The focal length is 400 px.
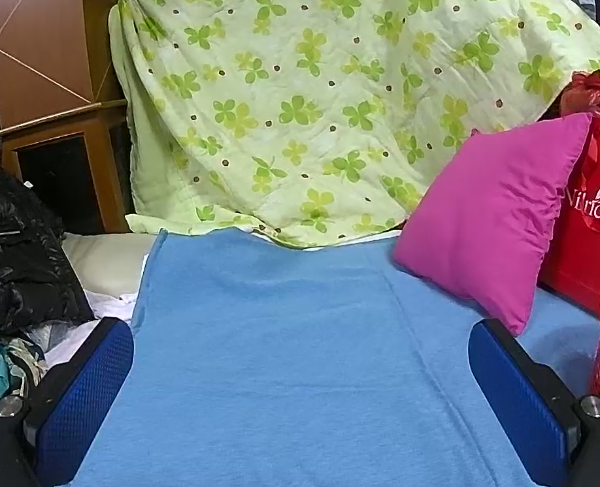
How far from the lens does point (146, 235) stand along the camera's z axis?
3.353ft

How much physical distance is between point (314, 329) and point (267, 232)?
15.39 inches

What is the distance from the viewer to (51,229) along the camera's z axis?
2.961 feet

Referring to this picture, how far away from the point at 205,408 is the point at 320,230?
66.3 cm

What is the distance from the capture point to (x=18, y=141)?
98.5 centimetres

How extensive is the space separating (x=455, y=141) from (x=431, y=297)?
0.487 m

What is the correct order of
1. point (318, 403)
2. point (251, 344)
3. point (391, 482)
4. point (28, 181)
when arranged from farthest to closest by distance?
point (28, 181) → point (251, 344) → point (318, 403) → point (391, 482)

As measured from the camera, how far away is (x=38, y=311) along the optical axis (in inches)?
26.15

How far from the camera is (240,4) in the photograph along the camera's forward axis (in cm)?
108.6

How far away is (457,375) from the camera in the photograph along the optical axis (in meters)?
0.522

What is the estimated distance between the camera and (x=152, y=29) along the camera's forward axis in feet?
3.564

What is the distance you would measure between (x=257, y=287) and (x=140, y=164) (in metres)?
0.660

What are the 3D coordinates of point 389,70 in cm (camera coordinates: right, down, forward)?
(27.5, -52.0, 111.6)

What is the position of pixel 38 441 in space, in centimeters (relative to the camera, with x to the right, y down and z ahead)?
(-5.5, 4.4, 6.4)

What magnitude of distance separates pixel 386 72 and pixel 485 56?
371 mm

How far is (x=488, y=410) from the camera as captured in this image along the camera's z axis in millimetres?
451

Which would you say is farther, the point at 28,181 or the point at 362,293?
the point at 28,181

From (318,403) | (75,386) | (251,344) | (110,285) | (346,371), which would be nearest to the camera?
(75,386)

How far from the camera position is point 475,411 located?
457 mm

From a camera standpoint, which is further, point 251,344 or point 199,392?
point 251,344

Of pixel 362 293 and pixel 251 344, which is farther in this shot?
pixel 362 293

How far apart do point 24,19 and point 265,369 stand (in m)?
1.186

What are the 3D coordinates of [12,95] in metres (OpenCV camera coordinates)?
(-0.892, -0.433, 0.939)
